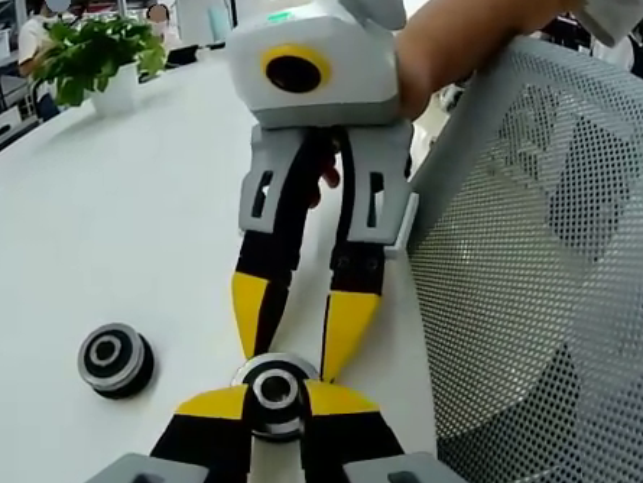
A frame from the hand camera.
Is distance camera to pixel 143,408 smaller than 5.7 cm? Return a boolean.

False

